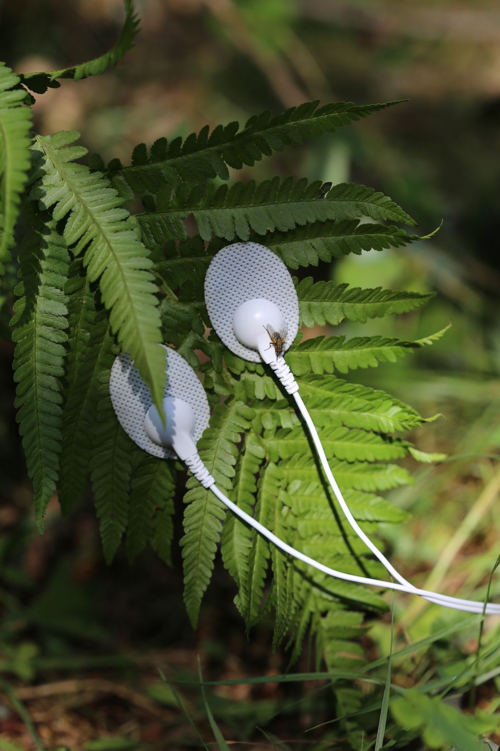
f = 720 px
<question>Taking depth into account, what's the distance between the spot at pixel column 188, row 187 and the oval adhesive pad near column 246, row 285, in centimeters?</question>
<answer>Approx. 3.5cm.</answer>
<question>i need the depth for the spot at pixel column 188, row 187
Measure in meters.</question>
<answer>Approx. 0.226m.</answer>
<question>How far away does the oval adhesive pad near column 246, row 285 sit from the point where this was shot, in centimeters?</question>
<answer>Approx. 22.9cm.</answer>
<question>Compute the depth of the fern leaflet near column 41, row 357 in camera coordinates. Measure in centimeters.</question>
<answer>Approx. 21.7cm.</answer>
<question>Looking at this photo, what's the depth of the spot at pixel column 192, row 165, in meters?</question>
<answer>Approx. 0.224m.</answer>
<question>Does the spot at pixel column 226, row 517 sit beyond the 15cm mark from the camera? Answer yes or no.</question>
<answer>Yes.</answer>
